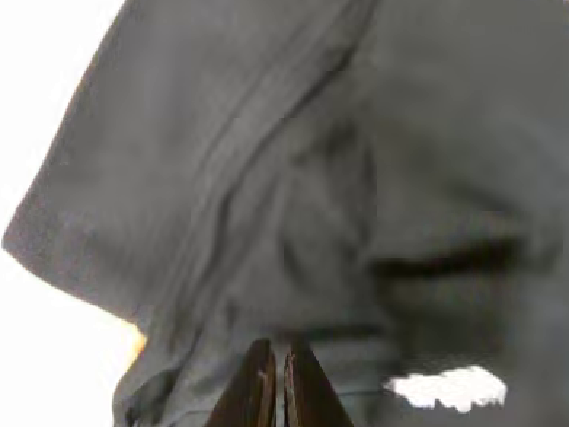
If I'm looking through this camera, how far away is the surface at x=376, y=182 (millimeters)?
207 mm

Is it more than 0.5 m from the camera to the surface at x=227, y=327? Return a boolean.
false

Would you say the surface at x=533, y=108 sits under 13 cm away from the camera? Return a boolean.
false

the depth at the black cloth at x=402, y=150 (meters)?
0.204 m

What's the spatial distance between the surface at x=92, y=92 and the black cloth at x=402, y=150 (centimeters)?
12.7 cm

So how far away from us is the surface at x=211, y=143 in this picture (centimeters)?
18.7 cm

